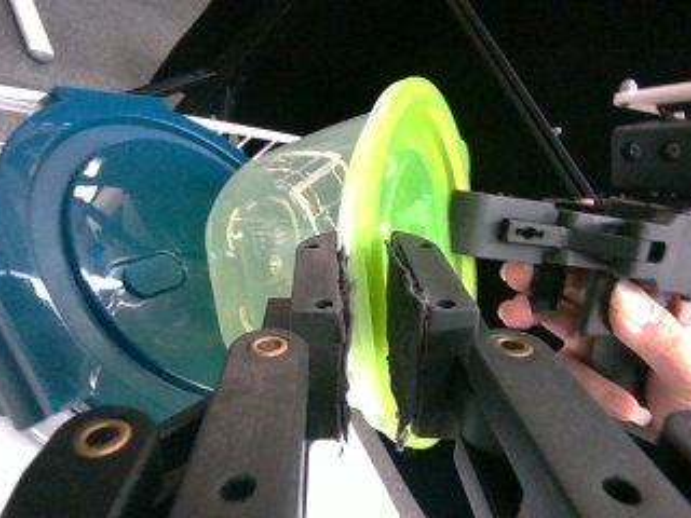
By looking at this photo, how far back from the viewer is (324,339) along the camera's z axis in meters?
0.078

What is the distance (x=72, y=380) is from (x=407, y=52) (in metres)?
1.236

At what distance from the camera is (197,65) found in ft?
4.894

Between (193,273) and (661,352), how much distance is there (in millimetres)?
189

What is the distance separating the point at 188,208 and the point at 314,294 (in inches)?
4.61

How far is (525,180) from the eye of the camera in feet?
3.665

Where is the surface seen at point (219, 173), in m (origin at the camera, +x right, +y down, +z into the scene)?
(-0.056, -0.037, 0.203)

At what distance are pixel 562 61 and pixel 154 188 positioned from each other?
1.108 metres

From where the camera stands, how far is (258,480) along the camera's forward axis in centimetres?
4.8

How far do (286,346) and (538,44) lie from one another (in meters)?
1.186

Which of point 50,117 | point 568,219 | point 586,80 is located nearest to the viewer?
point 50,117

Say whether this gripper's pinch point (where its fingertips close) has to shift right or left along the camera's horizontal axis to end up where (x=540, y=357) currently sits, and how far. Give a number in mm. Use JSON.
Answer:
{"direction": "right", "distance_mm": 26}

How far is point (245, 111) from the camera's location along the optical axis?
4.755 ft

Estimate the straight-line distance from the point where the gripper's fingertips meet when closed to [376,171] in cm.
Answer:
3.0

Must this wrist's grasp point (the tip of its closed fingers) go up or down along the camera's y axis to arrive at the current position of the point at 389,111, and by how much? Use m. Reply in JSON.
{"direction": "up", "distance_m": 0.048}

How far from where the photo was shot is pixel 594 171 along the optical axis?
1053 millimetres

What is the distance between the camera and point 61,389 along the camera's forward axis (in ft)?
0.365

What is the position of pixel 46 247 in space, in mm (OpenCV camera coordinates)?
(-84, -3, 126)

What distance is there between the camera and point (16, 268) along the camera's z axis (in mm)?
116

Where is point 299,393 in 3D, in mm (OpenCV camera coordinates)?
(-6, 18, 61)

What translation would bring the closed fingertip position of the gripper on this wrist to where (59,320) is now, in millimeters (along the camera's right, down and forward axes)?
(-79, 9, 6)

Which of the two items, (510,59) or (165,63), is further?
(165,63)

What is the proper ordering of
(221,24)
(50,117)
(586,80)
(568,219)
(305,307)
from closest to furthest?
(305,307)
(50,117)
(568,219)
(586,80)
(221,24)

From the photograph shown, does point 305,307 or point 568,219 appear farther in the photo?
point 568,219

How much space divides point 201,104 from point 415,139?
1.430 meters

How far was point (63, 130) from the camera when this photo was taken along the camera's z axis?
5.83 inches

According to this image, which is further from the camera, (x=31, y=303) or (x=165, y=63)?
(x=165, y=63)
